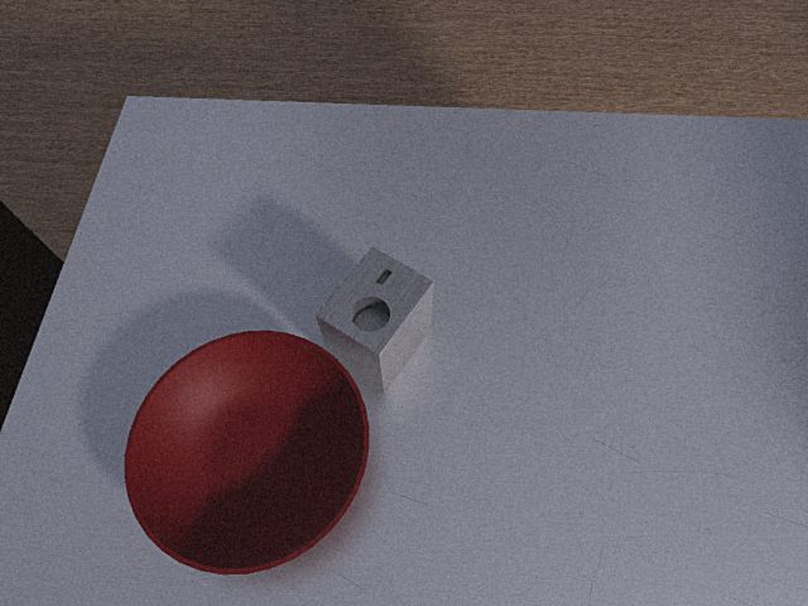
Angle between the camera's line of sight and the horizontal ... 63 degrees
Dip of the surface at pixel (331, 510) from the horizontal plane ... 58 degrees
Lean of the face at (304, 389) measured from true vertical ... 50 degrees
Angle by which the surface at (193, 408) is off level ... 44 degrees
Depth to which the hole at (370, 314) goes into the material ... 17 mm
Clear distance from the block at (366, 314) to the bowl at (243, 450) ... 6 mm
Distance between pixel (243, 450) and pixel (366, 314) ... 125 mm
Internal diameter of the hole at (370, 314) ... 24 mm
